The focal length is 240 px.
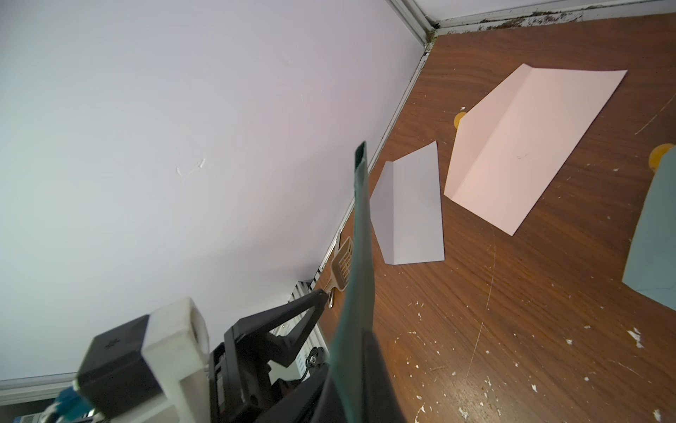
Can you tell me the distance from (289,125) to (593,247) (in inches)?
20.95

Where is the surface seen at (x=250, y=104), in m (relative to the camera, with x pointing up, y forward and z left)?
(0.202, 0.478, 0.192)

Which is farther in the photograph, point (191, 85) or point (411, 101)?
point (411, 101)

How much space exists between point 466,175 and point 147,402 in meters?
0.465

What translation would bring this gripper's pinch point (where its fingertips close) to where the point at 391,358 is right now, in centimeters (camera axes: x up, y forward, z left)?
(-19.5, 32.9, -8.3)

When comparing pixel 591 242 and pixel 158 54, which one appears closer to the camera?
pixel 591 242

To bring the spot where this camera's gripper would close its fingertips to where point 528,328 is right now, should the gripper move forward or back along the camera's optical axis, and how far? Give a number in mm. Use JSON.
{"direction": "forward", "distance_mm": 203}

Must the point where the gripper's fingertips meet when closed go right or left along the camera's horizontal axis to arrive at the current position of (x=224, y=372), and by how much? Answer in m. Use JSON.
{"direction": "left", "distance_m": 0.091}

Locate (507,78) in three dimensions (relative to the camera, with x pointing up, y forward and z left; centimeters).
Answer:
(22.1, 42.2, -29.0)

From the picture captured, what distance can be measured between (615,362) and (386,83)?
587 millimetres

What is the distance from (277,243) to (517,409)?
21.22 inches

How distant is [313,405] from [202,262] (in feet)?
1.808

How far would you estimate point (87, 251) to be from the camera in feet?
1.481

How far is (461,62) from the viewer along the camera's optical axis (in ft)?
1.678

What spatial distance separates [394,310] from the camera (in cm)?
45.1

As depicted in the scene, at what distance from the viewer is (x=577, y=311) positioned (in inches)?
10.62

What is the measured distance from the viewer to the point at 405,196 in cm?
51.8

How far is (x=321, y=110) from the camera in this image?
54.6 cm

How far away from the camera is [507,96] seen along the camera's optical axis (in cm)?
41.2

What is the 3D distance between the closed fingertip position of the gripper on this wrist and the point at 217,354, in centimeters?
16.1

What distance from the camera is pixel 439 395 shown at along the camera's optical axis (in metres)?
0.349

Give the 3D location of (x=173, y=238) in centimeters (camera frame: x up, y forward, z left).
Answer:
(-5.5, 51.3, 37.4)

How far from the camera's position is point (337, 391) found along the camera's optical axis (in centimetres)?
6.6

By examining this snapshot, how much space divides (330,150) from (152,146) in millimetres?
359

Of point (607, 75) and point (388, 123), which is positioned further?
point (388, 123)

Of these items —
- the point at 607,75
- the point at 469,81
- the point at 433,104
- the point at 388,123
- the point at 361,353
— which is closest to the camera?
the point at 361,353

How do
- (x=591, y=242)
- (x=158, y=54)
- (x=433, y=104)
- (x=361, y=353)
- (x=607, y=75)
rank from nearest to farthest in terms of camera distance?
(x=361, y=353)
(x=591, y=242)
(x=607, y=75)
(x=158, y=54)
(x=433, y=104)
